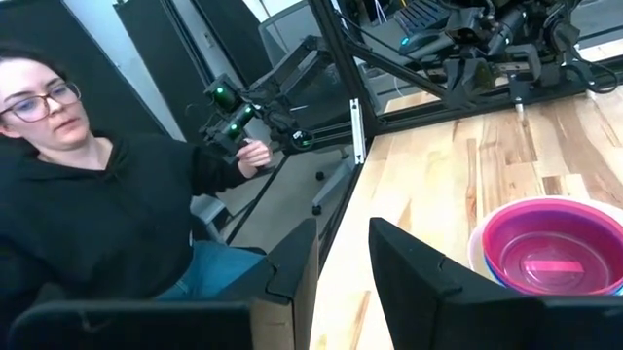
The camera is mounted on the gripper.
Prompt: the pink bowl at pixel column 552, row 241 less than 45 centimetres from the end effector fingertips
A: No
B: Yes
Response: B: Yes

